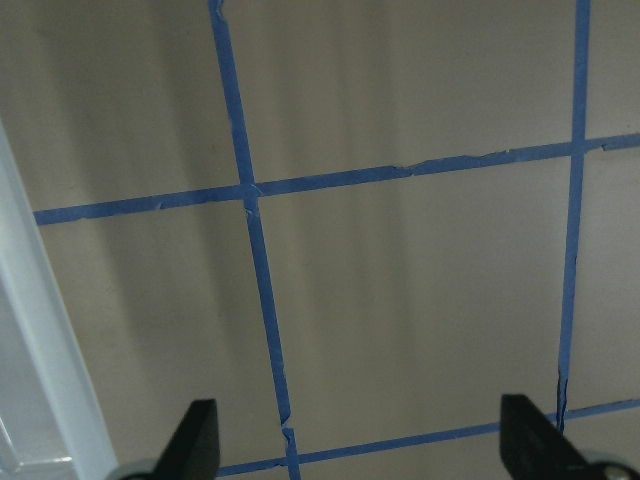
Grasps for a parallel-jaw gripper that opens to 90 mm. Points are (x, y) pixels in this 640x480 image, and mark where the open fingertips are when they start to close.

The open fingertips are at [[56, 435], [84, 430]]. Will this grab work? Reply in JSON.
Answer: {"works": true}

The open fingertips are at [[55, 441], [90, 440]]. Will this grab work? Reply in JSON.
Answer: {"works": true}

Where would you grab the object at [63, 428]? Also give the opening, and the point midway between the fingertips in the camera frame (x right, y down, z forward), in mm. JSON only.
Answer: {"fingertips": [[53, 436], [86, 430]], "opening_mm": 26, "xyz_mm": [-202, 155, 371]}

